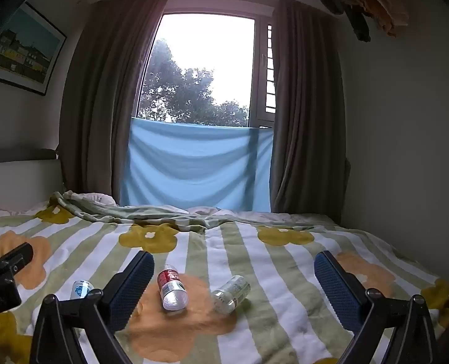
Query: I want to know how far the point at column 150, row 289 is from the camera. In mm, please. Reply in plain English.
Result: It's about 405 mm away.
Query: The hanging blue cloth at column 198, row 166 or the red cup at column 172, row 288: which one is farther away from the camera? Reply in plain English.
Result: The hanging blue cloth sits farther back.
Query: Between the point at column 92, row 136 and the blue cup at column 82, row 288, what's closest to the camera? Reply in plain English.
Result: The blue cup at column 82, row 288 is nearer the lens.
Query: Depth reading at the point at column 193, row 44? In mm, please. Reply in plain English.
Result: About 1232 mm from the camera.
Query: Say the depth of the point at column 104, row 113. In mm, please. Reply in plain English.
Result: Maybe 964 mm.
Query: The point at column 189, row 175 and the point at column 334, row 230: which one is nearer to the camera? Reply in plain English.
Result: The point at column 334, row 230 is nearer.
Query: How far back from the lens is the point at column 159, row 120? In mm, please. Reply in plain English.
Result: Estimated at 1273 mm.
